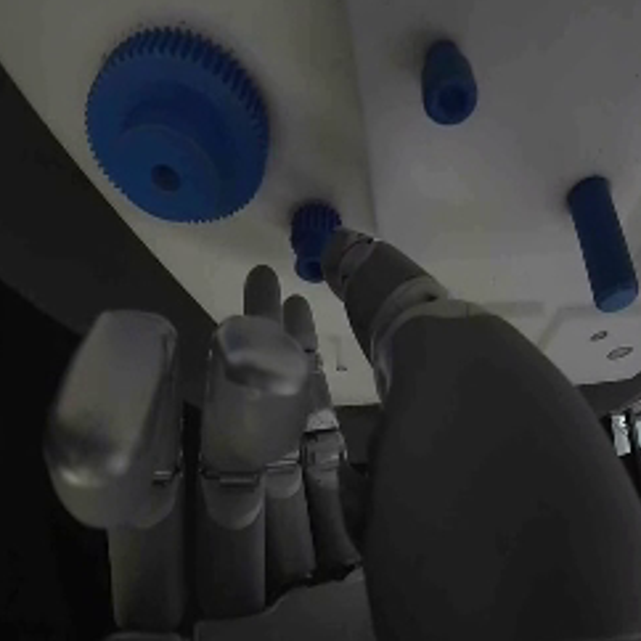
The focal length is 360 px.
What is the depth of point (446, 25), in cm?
6.8
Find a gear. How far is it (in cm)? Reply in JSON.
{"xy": [170, 115], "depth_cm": 7.8}
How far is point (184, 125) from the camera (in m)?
0.081
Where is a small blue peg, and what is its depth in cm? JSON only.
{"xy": [311, 226], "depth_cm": 13.2}
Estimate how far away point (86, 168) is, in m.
0.103
